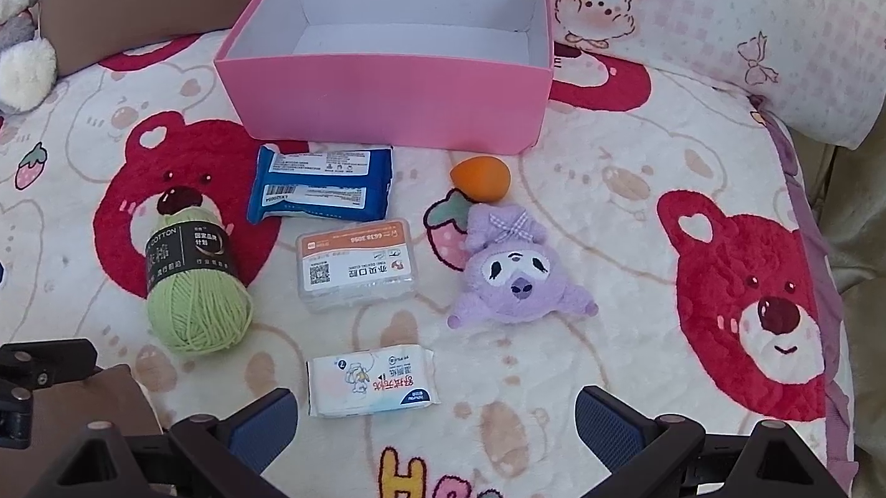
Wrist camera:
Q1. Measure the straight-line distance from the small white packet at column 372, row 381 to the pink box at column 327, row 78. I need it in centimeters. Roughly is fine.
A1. ~24 cm

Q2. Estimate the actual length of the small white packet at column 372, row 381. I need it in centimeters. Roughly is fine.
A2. ~9 cm

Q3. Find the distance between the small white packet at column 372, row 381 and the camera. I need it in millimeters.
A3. ~310 mm

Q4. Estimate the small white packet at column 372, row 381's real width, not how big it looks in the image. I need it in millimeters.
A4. ~44 mm

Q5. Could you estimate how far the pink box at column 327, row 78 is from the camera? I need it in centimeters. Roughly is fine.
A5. ~34 cm

